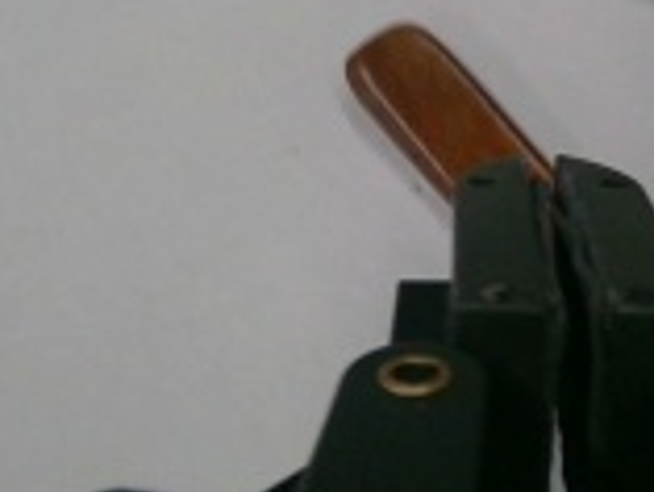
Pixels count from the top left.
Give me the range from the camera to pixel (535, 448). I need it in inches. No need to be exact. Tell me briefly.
Maybe 3 in.
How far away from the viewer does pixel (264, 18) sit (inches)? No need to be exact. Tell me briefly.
6 in from the camera.
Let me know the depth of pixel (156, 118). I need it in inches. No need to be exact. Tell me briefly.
Approximately 6 in.
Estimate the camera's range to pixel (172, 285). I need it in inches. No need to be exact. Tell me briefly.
Maybe 6 in.
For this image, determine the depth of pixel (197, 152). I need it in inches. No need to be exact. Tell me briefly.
6 in from the camera.
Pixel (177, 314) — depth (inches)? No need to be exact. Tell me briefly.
6 in, roughly.
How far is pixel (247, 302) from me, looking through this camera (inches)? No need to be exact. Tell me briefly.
5 in from the camera.
